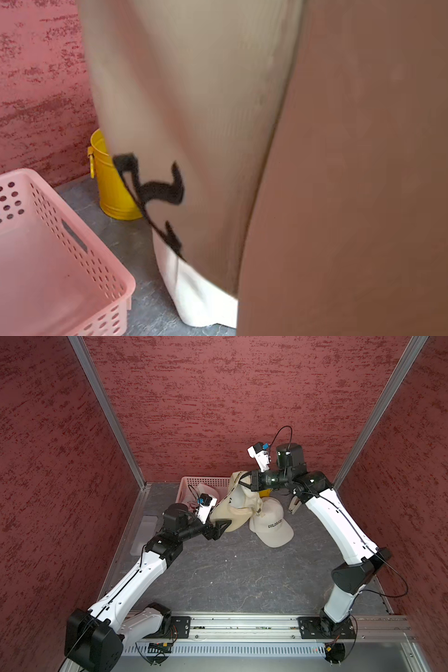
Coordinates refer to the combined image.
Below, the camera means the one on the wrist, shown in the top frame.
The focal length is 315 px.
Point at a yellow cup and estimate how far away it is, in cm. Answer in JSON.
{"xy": [108, 181], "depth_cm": 47.0}
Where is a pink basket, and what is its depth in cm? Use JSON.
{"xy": [61, 239], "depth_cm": 43.3}
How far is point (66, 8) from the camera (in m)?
0.437
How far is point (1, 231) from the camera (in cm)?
44.5
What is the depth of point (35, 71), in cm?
44.8
